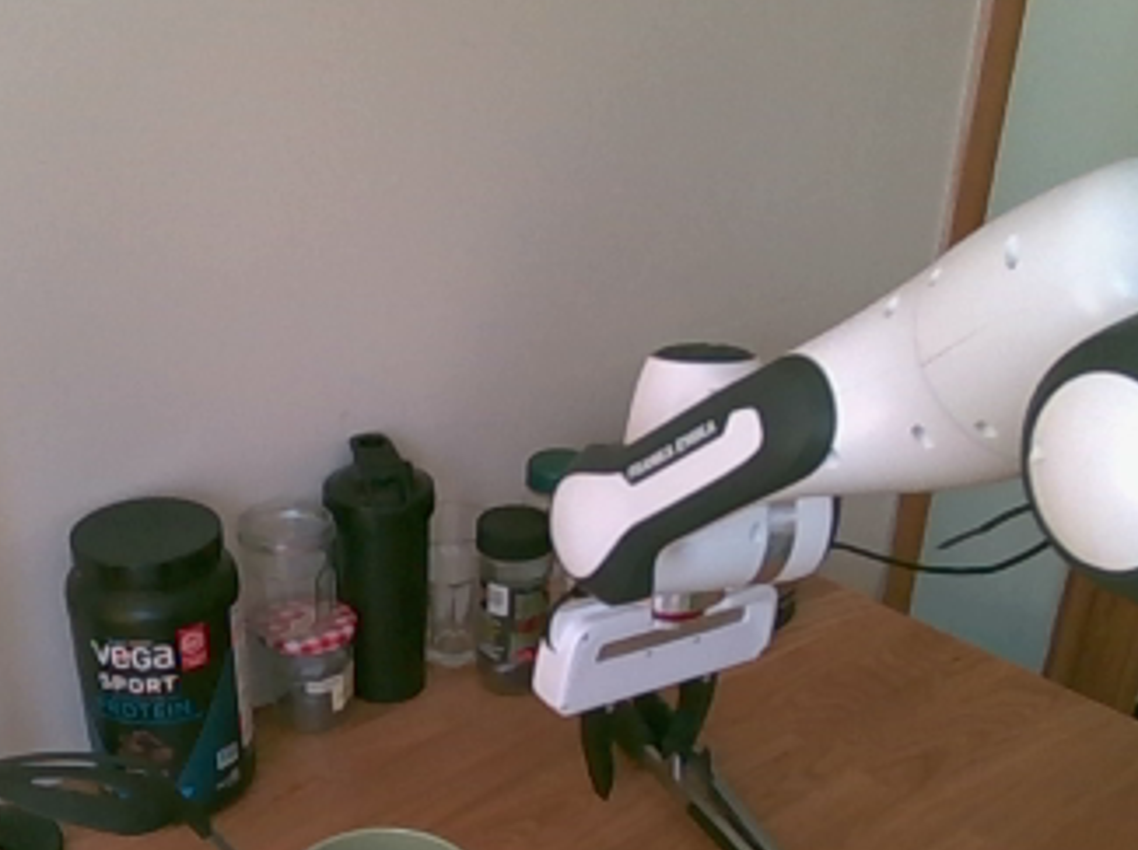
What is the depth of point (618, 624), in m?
0.963
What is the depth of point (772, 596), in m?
1.020
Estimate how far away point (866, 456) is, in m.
0.655
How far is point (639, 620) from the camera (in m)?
0.972
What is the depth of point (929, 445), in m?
0.633
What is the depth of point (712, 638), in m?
1.019
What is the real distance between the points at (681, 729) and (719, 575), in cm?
27.2
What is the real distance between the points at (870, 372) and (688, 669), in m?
0.407
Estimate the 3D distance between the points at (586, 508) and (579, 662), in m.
0.174
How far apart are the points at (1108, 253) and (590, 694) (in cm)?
51.2
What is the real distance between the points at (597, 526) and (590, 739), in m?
0.263
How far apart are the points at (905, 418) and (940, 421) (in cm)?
1.7
